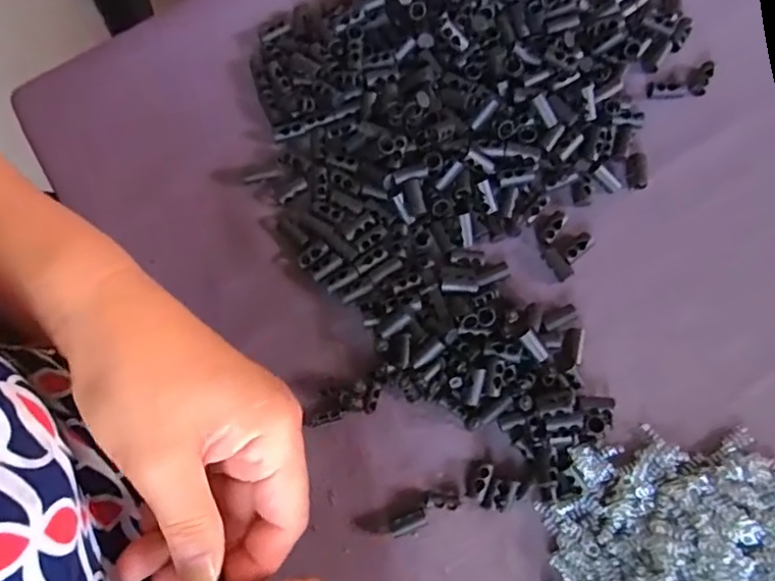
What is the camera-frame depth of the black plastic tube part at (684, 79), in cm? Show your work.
Opposite edges: (645, 93), (713, 75)
Actual size parallel to the image plane ≈ 3.9 cm
Apparent size = √((713 - 645)² + (93 - 75)²) = 70 px
Focal length ≈ 590 px
Distance = focal length · actual size / apparent size = 590 · 3.9 / 70 = 32.9 cm
